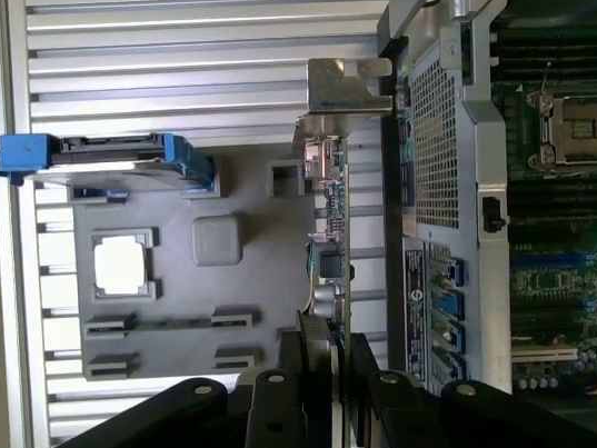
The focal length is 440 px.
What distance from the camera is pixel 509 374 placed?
0.242 meters

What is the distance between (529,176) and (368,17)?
0.204 meters

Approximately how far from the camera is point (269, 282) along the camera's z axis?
0.401 m

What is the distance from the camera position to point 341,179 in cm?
16.5

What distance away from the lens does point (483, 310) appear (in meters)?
0.241

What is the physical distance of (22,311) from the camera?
1.322 ft

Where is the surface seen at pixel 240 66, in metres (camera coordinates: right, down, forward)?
(-0.053, -0.145, 0.399)

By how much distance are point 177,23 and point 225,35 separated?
4.5 centimetres

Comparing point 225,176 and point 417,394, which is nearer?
point 417,394

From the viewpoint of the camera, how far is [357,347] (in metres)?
0.151

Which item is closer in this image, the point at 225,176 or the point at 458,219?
the point at 458,219

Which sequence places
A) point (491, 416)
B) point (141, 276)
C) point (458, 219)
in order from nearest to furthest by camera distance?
point (491, 416), point (458, 219), point (141, 276)

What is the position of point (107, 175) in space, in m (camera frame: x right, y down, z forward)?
(-0.119, -0.031, 0.271)

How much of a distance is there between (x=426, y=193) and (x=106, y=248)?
0.888 ft

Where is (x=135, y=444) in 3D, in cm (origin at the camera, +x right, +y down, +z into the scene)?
(-3.3, 4.4, 8.9)

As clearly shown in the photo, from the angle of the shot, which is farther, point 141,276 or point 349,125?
point 141,276

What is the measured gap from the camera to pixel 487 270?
9.43 inches

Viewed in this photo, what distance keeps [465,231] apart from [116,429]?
21.5 cm

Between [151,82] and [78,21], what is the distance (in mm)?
88

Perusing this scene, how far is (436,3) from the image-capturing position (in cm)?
33.3

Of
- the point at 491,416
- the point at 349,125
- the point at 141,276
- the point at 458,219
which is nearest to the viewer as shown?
the point at 491,416

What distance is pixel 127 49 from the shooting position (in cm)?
39.5

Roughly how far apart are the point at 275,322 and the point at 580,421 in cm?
26.2
